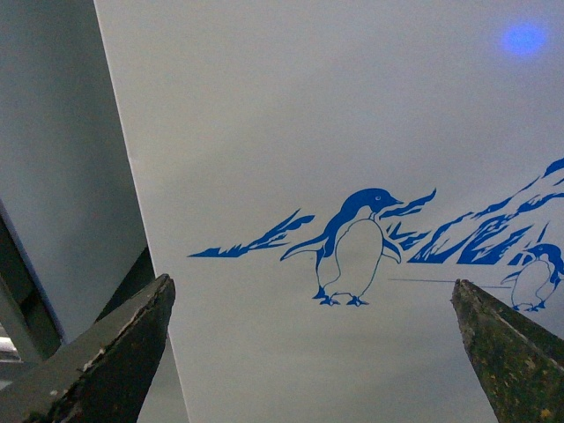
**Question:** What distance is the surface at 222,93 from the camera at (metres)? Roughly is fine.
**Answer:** 0.23 metres

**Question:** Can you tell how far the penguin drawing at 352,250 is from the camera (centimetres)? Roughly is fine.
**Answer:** 28 centimetres

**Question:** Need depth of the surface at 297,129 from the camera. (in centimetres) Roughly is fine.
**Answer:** 24 centimetres

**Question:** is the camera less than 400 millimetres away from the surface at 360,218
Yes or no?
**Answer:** Yes

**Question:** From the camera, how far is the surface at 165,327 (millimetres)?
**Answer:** 94 millimetres

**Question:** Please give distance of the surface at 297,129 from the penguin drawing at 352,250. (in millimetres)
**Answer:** 107 millimetres

